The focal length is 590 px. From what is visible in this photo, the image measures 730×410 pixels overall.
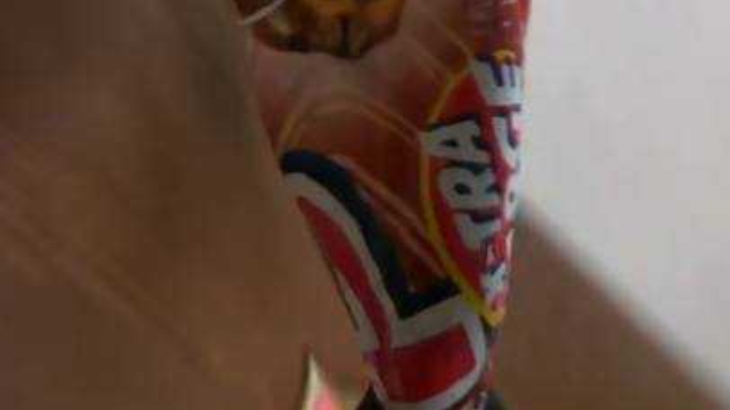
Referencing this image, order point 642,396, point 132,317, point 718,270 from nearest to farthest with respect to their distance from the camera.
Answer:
point 132,317, point 718,270, point 642,396

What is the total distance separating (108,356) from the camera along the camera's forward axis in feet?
1.316

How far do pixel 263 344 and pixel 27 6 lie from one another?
29.6cm

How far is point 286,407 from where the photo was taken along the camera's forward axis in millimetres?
468

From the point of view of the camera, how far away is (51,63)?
16.89 inches

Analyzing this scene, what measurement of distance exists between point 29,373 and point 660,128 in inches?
21.14

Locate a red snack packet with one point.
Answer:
(445, 189)

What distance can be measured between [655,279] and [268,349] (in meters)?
0.503

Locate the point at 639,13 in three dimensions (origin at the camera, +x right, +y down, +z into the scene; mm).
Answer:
(223, -155, 453)

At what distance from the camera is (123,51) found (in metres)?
0.464

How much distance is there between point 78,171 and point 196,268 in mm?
105

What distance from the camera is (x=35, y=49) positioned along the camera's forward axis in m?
0.425

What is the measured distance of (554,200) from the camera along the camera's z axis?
659 millimetres

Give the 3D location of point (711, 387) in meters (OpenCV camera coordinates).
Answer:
(0.546, 0.288, 0.866)

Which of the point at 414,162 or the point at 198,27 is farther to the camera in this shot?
the point at 198,27

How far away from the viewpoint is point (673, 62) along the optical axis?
474mm

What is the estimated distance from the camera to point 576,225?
0.680 metres

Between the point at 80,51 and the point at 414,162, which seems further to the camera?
the point at 80,51
